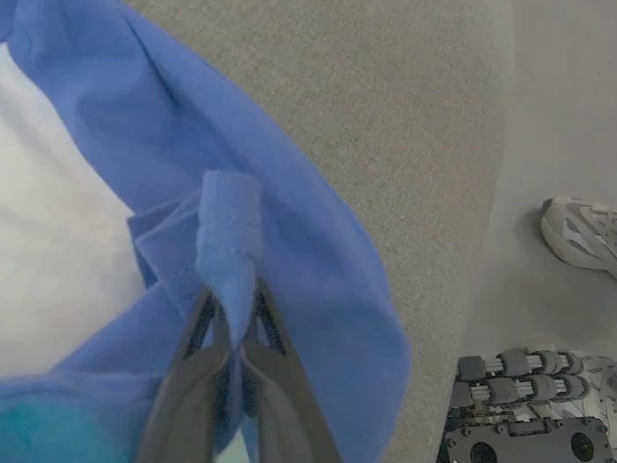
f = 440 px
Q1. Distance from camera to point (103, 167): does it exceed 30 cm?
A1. no

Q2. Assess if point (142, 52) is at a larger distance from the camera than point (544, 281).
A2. no

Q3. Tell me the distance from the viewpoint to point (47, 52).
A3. 15.6 cm

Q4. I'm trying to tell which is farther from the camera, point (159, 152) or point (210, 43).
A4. point (210, 43)

